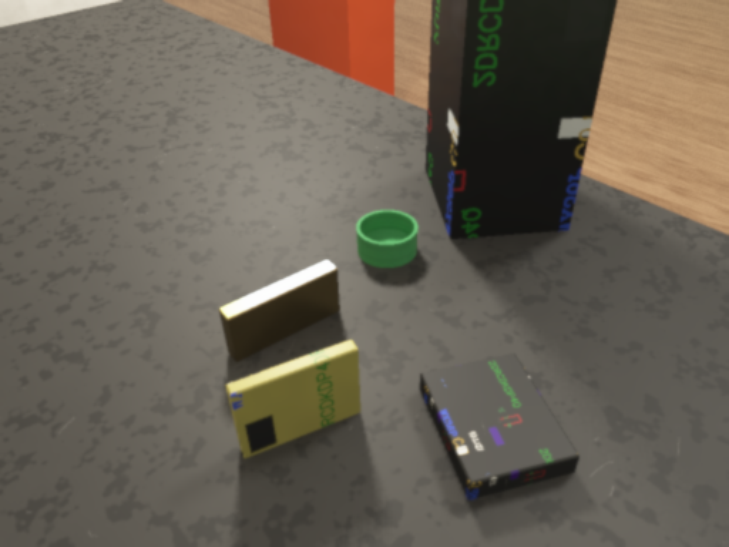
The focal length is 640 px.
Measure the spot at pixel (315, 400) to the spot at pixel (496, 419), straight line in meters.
~0.083 m

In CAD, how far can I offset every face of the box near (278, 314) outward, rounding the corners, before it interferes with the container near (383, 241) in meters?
~0.043 m

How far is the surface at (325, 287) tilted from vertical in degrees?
~0 degrees

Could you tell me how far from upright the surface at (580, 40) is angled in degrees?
~0 degrees

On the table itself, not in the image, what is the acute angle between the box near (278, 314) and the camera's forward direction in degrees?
~54 degrees

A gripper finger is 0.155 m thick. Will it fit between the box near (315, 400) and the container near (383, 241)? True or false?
False

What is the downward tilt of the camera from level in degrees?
~38 degrees

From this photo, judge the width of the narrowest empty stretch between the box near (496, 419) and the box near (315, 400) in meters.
~0.032 m

